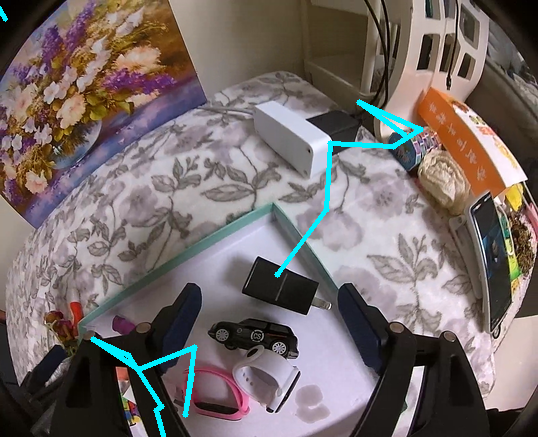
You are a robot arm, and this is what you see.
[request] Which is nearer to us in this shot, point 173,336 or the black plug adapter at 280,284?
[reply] point 173,336
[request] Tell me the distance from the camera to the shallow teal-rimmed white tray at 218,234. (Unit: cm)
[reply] 18.3 centimetres
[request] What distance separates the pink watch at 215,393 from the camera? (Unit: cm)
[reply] 14.5 centimetres
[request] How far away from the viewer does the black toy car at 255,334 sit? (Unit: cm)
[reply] 14.0 centimetres
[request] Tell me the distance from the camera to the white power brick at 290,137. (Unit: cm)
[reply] 20.2 centimetres
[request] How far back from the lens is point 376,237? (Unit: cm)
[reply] 19.0 centimetres
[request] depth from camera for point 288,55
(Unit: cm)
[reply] 34.8 centimetres
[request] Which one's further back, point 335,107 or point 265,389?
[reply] point 335,107
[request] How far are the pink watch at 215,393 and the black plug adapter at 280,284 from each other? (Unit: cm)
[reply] 12.9 centimetres
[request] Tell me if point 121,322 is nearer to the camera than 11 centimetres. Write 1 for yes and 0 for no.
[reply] 0
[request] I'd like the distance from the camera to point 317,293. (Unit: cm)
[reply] 17.4 centimetres
